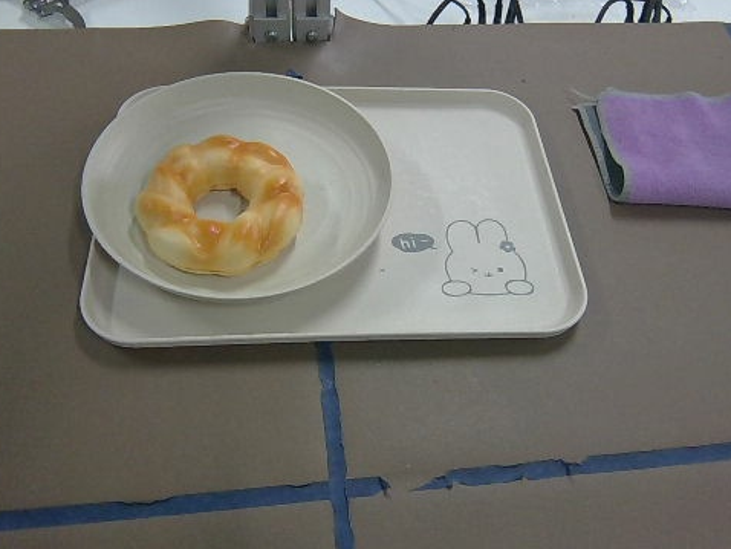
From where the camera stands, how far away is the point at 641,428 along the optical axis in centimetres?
40.6

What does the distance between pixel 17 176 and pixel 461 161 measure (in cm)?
30.9

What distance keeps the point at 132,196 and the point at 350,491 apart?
236 mm

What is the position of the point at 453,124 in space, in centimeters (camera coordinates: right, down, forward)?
(6.7, -11.5, 54.3)

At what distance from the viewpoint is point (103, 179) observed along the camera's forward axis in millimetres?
458

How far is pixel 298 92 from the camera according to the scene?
518 millimetres

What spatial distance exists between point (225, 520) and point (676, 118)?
1.445 feet

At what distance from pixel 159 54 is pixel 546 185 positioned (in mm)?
322

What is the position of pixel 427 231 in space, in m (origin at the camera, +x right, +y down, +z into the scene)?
(0.042, -0.029, 0.479)

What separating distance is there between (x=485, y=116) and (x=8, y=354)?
370mm

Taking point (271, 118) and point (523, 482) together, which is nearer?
point (523, 482)

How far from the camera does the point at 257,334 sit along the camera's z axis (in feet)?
1.377

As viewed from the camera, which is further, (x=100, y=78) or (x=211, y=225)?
(x=100, y=78)

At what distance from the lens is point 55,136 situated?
50.9cm

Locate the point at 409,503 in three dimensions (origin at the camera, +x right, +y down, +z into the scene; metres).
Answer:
(0.023, 0.119, 0.371)

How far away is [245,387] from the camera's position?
403 millimetres

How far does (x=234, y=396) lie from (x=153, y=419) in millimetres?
45

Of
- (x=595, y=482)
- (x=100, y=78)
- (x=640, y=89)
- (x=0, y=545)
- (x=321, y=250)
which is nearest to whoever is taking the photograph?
(x=0, y=545)

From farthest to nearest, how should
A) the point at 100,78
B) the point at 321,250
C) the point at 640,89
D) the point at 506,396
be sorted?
1. the point at 640,89
2. the point at 100,78
3. the point at 321,250
4. the point at 506,396

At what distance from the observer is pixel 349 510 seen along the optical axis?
0.367 meters

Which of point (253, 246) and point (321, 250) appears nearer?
point (253, 246)

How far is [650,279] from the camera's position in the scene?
18.51 inches

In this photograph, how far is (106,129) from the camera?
0.472 meters
